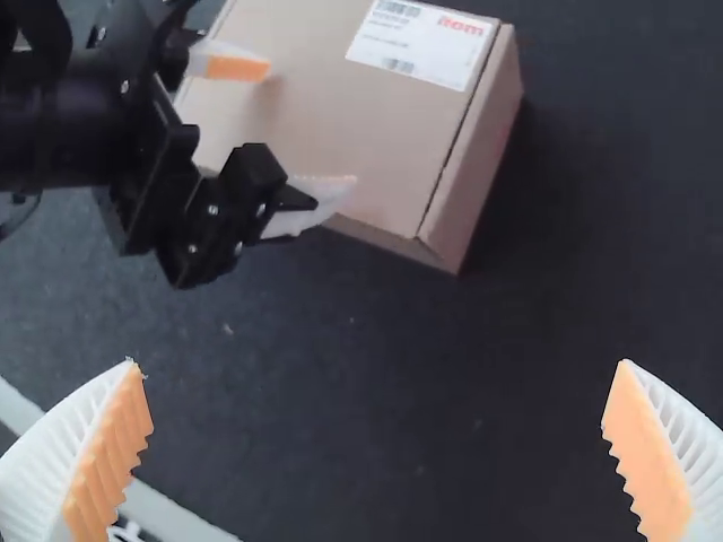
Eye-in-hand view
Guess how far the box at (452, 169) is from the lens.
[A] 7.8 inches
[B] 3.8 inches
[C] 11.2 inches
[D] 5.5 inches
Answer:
C
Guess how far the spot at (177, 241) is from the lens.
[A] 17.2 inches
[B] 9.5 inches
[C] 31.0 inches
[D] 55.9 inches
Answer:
B
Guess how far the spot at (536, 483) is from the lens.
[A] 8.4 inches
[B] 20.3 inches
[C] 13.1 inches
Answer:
C
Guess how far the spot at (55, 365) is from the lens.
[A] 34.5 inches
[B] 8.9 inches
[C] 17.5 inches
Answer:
C
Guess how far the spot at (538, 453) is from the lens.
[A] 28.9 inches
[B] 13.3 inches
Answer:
B
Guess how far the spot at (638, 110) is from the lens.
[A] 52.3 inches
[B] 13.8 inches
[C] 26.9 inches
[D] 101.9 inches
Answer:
B
